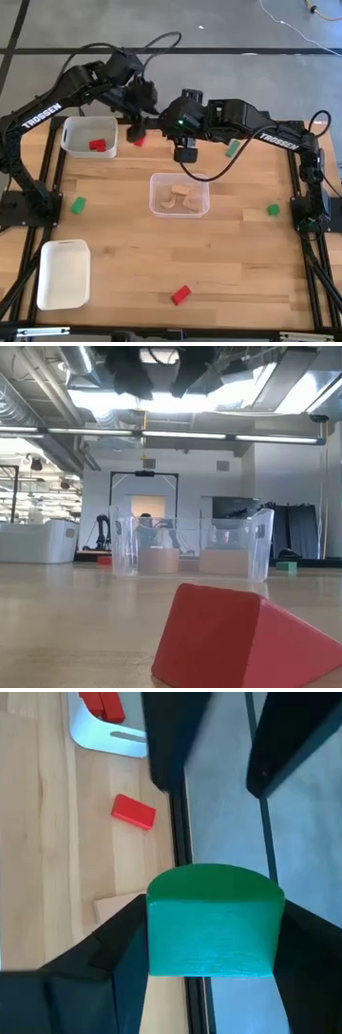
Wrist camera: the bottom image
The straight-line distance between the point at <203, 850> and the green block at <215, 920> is 1470 mm.
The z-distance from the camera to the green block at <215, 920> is 90 mm.
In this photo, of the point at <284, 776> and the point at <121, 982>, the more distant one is the point at <284, 776>.
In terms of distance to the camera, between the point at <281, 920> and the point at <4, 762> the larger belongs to the point at <4, 762>.
